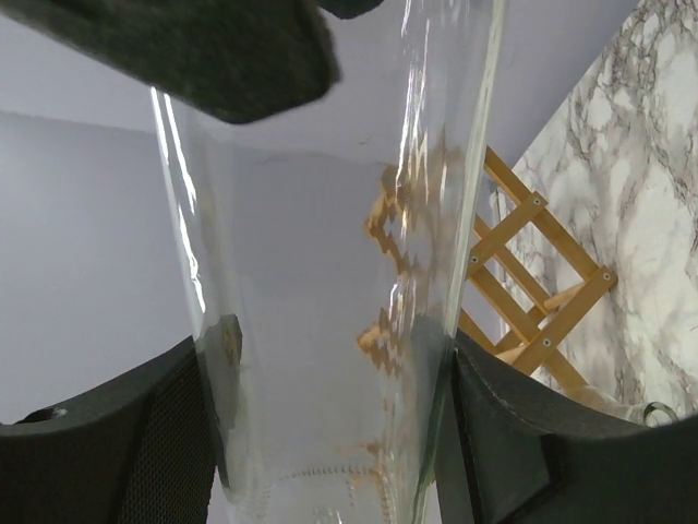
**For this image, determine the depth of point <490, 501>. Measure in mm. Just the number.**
77

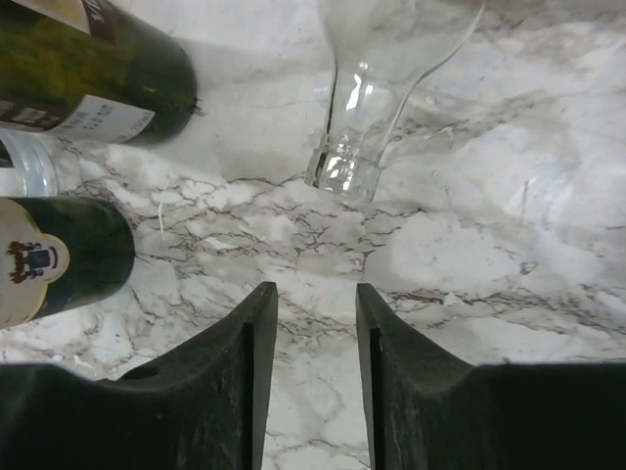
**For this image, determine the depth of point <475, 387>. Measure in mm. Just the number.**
39

